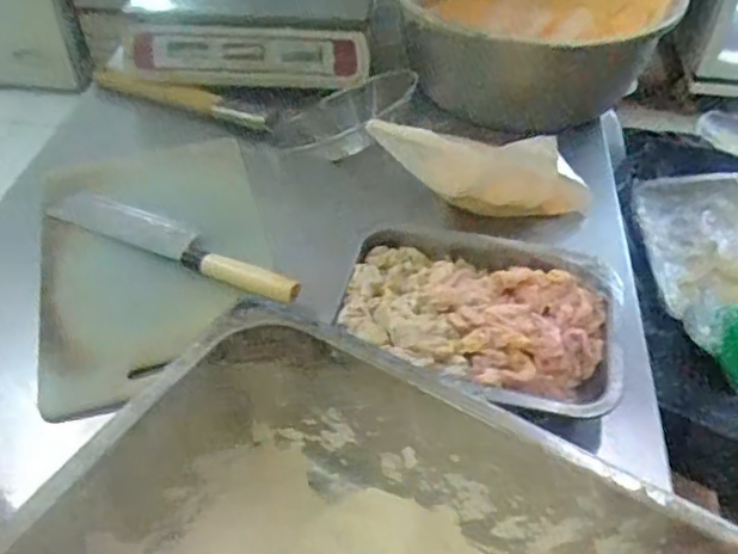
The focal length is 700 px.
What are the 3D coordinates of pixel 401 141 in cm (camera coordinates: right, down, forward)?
(3.0, -12.6, 64.9)

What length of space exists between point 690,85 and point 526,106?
1.422 metres

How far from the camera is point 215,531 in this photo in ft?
1.676

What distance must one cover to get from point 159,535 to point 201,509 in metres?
0.039

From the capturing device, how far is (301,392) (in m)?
0.516

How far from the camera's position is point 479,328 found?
596 mm

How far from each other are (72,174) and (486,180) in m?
0.479

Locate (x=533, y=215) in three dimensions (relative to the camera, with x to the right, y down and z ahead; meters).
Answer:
(0.176, -0.066, 0.752)

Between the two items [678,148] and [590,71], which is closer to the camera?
[590,71]

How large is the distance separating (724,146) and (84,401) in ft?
4.228

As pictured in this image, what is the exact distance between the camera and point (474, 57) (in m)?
0.821

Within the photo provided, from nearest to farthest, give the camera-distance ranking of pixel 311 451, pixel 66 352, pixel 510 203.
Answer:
pixel 311 451 < pixel 66 352 < pixel 510 203

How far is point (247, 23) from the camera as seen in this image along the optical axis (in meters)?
0.876

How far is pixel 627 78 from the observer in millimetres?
883

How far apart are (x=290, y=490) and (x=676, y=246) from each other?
2.958 ft

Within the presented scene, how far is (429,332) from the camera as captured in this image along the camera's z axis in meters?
0.590

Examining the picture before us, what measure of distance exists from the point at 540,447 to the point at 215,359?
221 mm

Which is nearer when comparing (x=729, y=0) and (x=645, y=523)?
(x=645, y=523)

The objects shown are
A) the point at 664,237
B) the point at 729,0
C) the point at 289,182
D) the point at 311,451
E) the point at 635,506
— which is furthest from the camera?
the point at 729,0

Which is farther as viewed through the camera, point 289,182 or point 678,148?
point 678,148

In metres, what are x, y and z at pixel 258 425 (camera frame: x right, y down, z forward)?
(-0.084, 0.112, 0.529)

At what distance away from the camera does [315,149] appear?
2.494ft

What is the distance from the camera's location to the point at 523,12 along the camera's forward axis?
103.1cm
